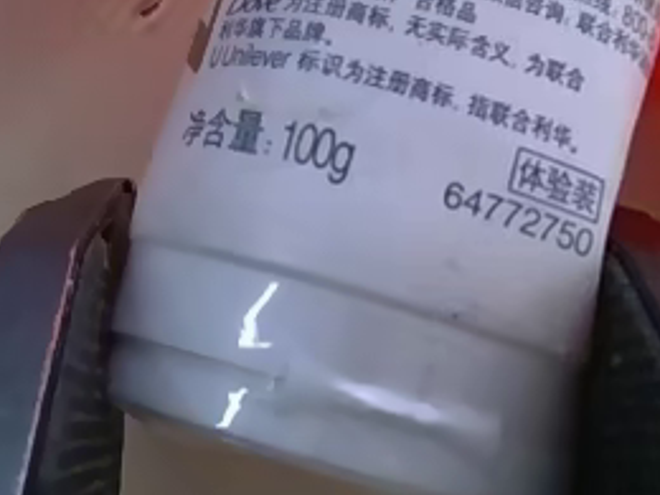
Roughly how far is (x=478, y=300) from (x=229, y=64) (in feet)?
0.09

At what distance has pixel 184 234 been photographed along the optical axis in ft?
0.25

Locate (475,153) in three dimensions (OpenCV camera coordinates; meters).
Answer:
(0.011, -0.007, 0.075)

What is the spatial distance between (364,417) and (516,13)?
32 millimetres

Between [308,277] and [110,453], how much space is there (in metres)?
0.02

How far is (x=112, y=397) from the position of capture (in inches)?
2.98

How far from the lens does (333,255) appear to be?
0.236ft

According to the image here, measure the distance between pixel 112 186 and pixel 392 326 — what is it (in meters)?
0.03

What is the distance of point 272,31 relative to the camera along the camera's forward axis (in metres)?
0.08

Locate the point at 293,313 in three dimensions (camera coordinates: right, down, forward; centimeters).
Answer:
(-0.3, 0.5, 7.2)

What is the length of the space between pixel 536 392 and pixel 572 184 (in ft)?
0.05

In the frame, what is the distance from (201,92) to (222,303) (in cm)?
1.9

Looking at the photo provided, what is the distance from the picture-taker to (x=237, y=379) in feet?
0.23

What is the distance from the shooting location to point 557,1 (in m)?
0.08

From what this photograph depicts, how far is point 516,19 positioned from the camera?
0.08 m

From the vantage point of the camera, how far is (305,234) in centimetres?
7.2

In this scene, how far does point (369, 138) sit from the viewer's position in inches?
2.88

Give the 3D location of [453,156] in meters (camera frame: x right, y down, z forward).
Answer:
(0.009, -0.007, 0.074)
